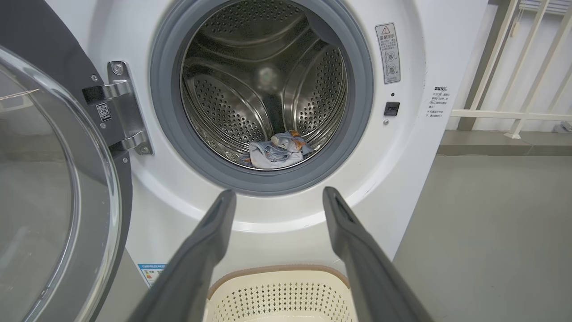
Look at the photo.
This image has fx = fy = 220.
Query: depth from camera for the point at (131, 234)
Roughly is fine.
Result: 403 mm
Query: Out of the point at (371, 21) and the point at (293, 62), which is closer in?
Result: the point at (371, 21)
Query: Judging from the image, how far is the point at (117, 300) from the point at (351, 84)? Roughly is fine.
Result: 700 mm
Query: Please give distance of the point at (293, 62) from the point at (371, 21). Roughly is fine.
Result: 310 mm
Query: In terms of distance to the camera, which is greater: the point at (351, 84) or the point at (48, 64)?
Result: the point at (351, 84)
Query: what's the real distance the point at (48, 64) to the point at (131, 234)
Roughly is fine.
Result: 330 mm
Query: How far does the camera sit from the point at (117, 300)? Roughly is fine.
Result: 502 mm
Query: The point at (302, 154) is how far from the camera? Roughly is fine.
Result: 489 mm
